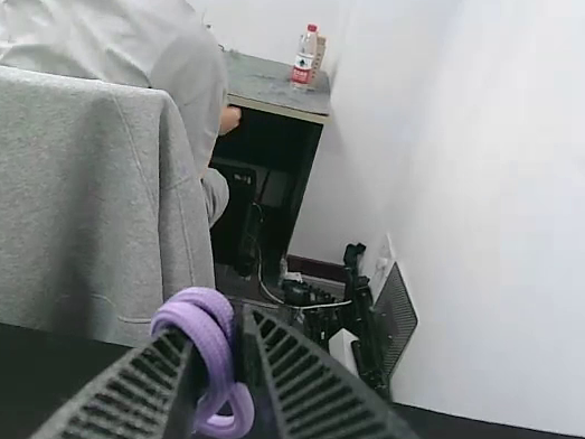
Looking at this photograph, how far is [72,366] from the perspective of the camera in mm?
510

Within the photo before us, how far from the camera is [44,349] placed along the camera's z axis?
1.695 ft

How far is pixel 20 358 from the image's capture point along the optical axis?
50.3cm

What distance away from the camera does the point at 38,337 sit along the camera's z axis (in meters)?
0.528

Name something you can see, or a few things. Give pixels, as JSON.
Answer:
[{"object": "grey cloth", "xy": [45, 187]}]

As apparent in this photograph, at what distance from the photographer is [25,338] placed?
1.715ft

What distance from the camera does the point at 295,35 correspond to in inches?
69.81
